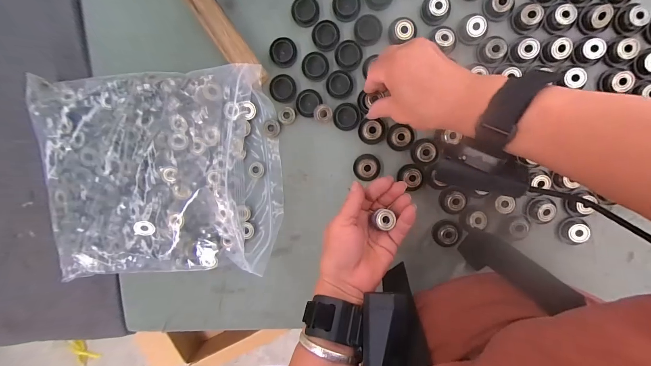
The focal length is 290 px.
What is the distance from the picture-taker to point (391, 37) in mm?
336

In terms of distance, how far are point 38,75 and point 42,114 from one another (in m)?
0.059

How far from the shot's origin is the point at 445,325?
0.817 feet

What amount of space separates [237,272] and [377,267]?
0.201m

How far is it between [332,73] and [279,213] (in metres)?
0.179

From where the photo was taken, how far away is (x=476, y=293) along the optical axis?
268mm

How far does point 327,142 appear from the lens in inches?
13.92

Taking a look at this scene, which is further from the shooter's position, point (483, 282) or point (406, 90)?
point (483, 282)

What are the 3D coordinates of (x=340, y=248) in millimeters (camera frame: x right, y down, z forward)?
(14, 62, 280)

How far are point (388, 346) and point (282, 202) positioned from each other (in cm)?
19.7

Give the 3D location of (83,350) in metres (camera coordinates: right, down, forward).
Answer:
(-0.372, 0.258, 0.450)

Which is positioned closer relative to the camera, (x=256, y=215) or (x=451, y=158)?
(x=451, y=158)

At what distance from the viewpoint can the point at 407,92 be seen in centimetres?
25.1

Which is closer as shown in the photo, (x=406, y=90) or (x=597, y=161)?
(x=597, y=161)

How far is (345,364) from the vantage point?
25.2cm

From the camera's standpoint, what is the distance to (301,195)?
366 mm

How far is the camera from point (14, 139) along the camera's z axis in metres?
0.347

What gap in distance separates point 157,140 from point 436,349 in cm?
33.9

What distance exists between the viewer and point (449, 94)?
0.772 ft

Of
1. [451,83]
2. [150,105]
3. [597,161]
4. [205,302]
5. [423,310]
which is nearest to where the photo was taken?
[597,161]

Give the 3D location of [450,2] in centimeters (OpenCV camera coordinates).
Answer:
(14.2, -20.5, 33.2)

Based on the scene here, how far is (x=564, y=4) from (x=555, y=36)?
0.032 metres

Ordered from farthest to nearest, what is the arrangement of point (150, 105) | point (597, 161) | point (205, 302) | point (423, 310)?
1. point (205, 302)
2. point (150, 105)
3. point (423, 310)
4. point (597, 161)
